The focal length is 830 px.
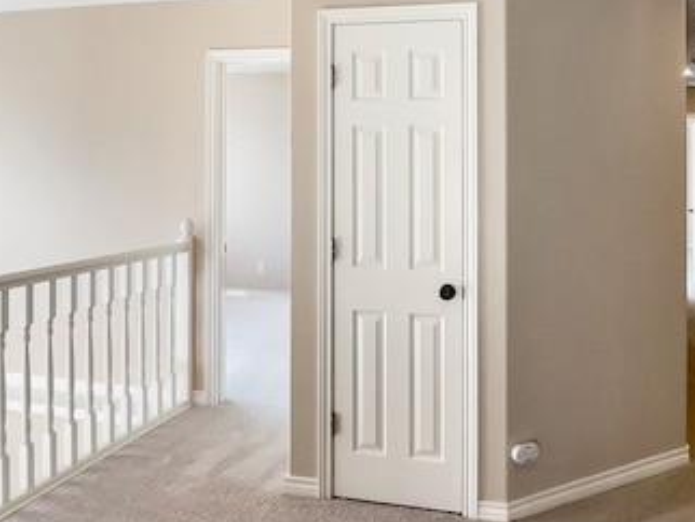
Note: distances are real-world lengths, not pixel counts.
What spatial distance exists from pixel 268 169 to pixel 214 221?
526cm

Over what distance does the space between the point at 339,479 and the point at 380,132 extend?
148 cm

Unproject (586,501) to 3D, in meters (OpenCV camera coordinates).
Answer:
(1.03, 1.04, 3.54)

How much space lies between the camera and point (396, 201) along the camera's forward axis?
3479mm

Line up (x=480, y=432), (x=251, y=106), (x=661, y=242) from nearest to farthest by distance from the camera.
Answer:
(x=480, y=432) → (x=661, y=242) → (x=251, y=106)

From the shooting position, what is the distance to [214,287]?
5.05 metres

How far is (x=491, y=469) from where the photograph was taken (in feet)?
11.0

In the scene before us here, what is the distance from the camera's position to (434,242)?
136 inches

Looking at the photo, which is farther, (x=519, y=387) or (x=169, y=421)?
(x=169, y=421)

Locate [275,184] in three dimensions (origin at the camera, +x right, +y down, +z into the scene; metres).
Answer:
(-0.89, -0.93, 10.19)

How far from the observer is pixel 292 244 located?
3.62 m

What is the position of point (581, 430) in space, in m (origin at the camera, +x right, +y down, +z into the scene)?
(1.03, 0.75, 3.63)

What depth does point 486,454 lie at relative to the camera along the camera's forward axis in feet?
11.0

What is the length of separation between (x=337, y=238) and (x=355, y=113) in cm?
53

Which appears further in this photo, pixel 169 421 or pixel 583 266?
pixel 169 421

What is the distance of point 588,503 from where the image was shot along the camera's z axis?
11.5 feet

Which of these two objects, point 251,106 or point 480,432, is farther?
point 251,106

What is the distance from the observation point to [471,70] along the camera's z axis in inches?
133

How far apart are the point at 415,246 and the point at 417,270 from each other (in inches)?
3.9

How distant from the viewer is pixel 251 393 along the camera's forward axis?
5.39 metres

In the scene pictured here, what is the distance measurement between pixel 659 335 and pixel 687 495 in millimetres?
763

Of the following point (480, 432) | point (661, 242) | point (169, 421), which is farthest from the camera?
point (169, 421)

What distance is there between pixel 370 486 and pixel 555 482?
2.61 ft
